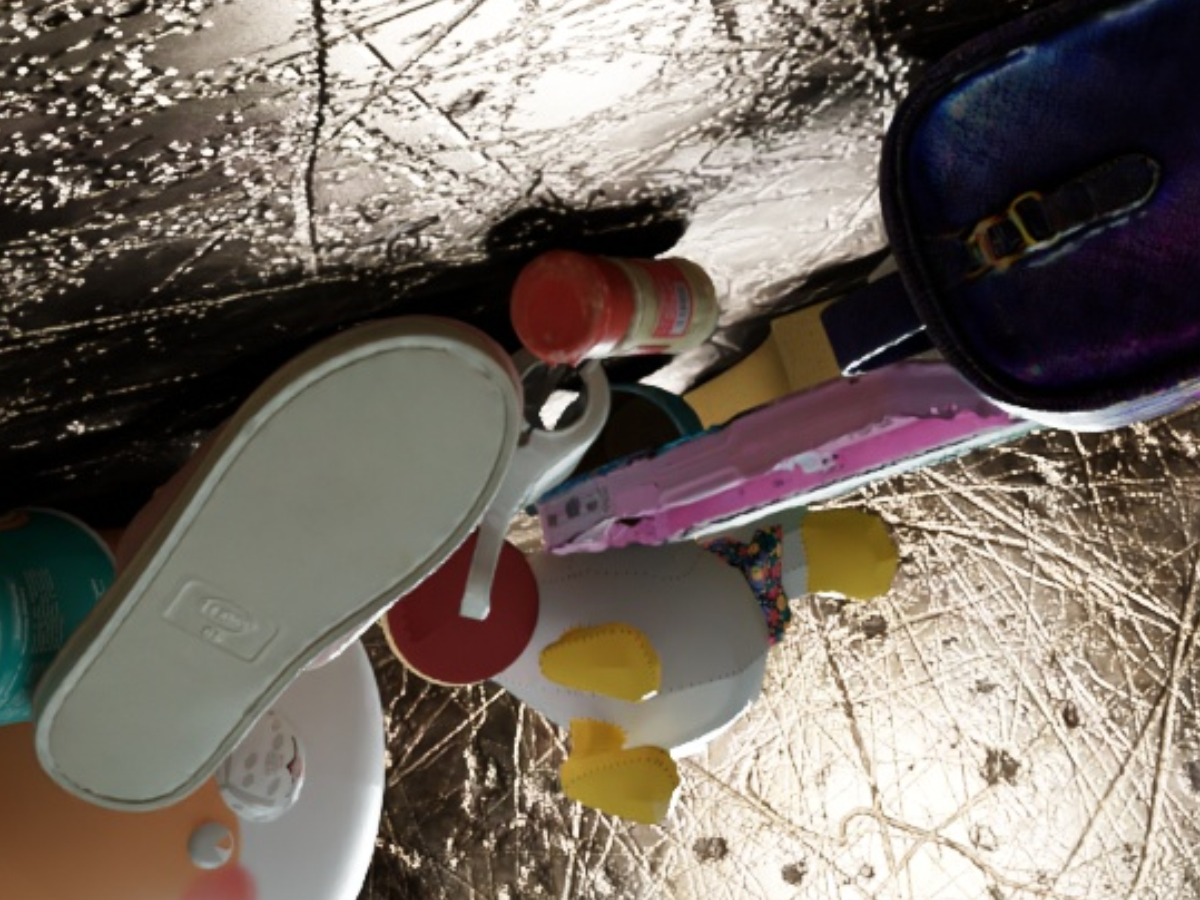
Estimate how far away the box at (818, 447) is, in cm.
92.9
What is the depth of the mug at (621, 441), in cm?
116.2
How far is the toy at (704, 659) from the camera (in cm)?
119.9
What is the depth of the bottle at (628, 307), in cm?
79.6
